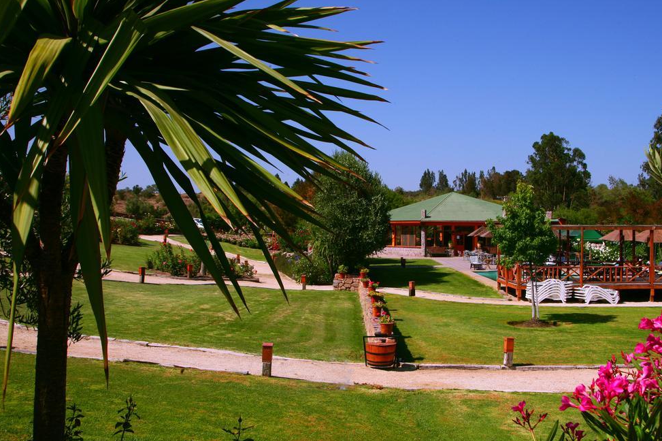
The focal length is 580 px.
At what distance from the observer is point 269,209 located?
9.34 feet

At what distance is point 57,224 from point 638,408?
105 inches

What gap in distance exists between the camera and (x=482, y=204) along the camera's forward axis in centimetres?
5601

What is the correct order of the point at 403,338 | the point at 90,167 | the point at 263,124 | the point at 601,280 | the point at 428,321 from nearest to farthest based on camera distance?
1. the point at 90,167
2. the point at 263,124
3. the point at 403,338
4. the point at 428,321
5. the point at 601,280

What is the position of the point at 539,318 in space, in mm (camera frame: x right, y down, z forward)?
(8117, 3821, 21992)

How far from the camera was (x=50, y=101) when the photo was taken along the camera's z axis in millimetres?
2038

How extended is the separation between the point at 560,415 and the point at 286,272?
94.1 feet

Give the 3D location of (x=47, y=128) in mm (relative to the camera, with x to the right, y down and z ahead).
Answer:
(-906, -295, 1913)

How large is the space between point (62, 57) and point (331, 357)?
13.5 m

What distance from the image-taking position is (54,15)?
230 centimetres

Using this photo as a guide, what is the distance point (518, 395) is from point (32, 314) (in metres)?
9.52

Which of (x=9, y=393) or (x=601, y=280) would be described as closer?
(x=9, y=393)

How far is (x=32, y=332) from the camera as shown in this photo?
15.9m

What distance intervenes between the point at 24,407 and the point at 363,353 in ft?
29.4

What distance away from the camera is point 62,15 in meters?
2.42

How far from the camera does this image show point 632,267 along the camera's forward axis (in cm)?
2743

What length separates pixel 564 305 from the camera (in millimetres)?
25445

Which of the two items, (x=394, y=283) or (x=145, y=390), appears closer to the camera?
(x=145, y=390)

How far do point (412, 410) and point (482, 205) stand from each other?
4748 centimetres

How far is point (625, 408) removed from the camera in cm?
244

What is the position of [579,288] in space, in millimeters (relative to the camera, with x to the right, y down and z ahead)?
(11821, 3224, 26840)

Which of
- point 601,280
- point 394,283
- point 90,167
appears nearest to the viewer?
point 90,167
